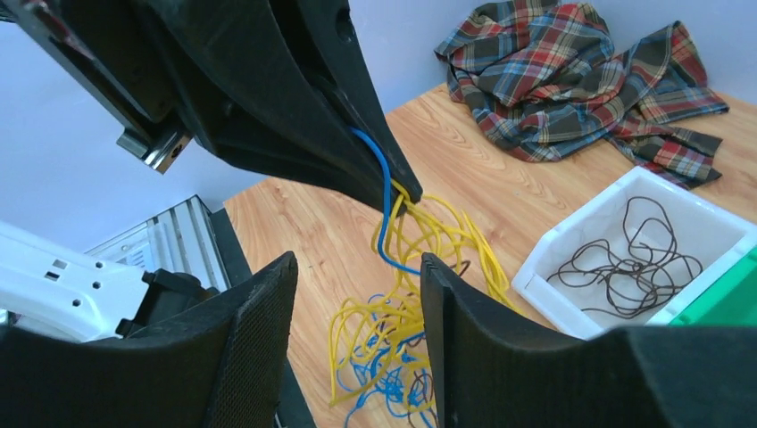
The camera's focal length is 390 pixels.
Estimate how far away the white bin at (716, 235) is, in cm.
33.8
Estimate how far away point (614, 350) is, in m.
0.037
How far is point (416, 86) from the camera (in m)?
0.748
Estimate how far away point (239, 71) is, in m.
0.083
